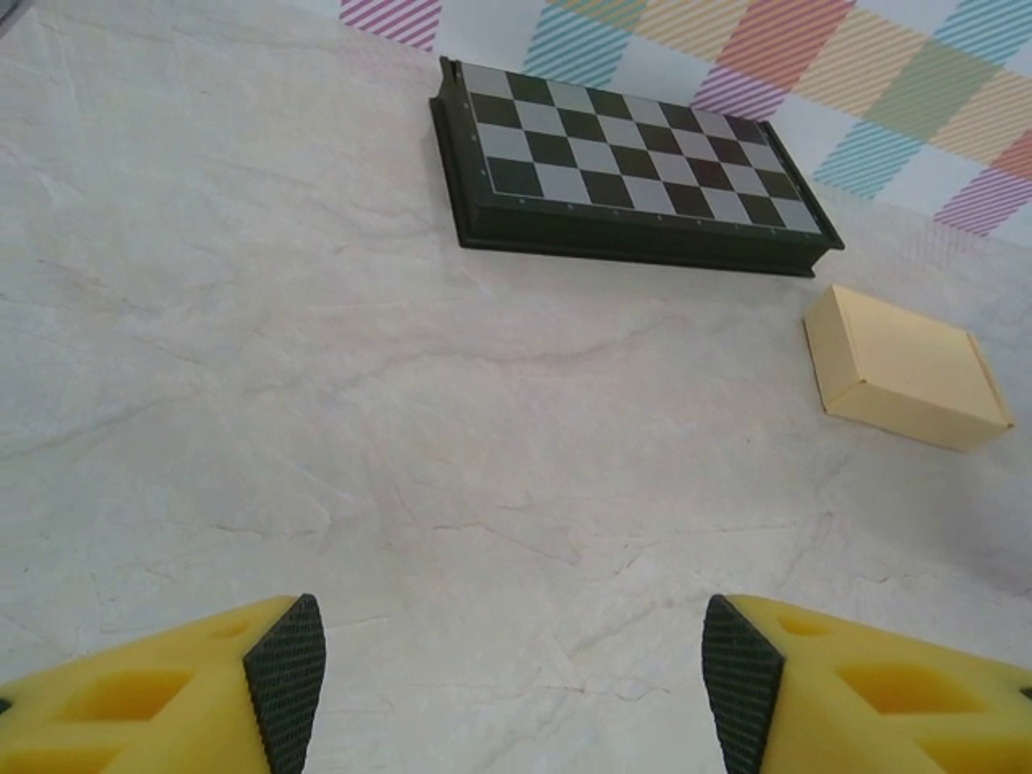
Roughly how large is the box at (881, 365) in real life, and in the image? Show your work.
True size ≈ 16.7 cm
Opposite edges: (808, 339), (1008, 412)
Size in pixels = √((1008 − 808)² + (412 − 339)²) = 213 px
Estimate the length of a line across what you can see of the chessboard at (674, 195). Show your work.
True size ≈ 36.5 cm
Opposite edges: (441, 150), (832, 226)
Size in pixels = √((832 − 441)² + (226 − 150)²) = 398 px
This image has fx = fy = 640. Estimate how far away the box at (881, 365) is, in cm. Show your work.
Depth = focal length × true size / size in pixels = 640 × 16.7 / 213 = 50.2 cm
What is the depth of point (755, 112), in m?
0.65
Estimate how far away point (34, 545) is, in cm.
28.6
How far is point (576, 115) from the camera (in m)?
0.55
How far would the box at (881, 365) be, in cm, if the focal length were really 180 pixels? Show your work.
Depth = focal length × true size / size in pixels = 180 × 16.7 / 213 = 14.1 cm
